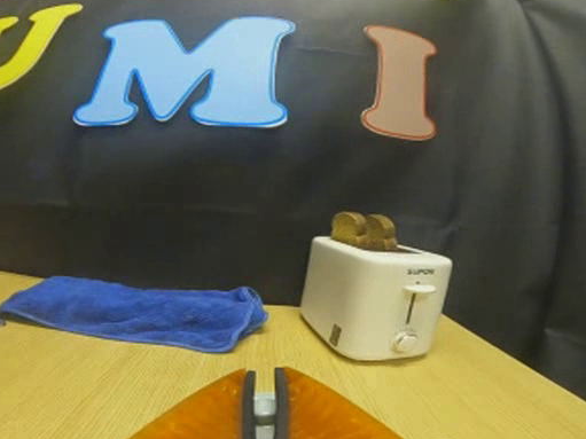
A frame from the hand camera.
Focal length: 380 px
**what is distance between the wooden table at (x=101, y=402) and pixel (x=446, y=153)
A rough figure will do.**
The wooden table at (x=101, y=402) and pixel (x=446, y=153) sit about 67 cm from each other.

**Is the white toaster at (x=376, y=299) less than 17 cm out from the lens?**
no

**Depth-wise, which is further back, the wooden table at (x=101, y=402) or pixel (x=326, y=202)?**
In terms of distance to the camera, between the wooden table at (x=101, y=402) and pixel (x=326, y=202) the larger belongs to pixel (x=326, y=202).

